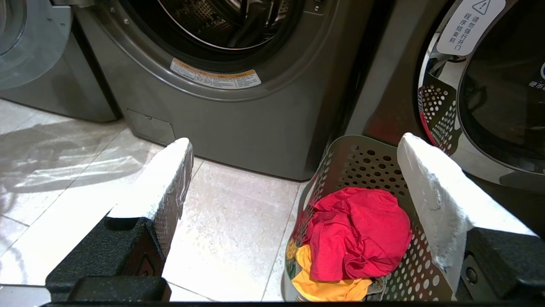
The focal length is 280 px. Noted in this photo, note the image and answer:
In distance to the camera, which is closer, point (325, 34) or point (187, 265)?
point (325, 34)

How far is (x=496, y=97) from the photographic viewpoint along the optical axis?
48.5 cm

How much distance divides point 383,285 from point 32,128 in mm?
1202

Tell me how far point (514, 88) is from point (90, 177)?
3.497 ft

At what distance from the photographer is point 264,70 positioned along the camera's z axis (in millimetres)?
645

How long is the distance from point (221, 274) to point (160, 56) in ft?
1.884

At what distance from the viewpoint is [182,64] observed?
0.694m

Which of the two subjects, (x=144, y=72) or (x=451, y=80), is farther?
(x=144, y=72)

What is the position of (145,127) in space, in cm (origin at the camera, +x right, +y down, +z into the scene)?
(-41.4, -8.3, 88.8)

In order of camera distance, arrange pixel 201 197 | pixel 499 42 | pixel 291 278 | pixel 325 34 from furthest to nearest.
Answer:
pixel 201 197 → pixel 291 278 → pixel 325 34 → pixel 499 42

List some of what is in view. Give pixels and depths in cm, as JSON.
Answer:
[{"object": "floor tiles", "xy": [229, 221], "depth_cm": 80.1}, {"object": "laundry basket", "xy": [362, 160], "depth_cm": 68.1}]

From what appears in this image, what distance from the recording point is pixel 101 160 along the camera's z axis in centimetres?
89.5

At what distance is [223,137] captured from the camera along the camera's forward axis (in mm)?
810

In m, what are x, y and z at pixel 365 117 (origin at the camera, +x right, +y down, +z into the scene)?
(0.205, -0.079, 0.622)

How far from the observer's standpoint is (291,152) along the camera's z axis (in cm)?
79.5

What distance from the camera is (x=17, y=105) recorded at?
1022 millimetres

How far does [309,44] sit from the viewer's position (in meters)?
0.575

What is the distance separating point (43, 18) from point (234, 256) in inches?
26.83
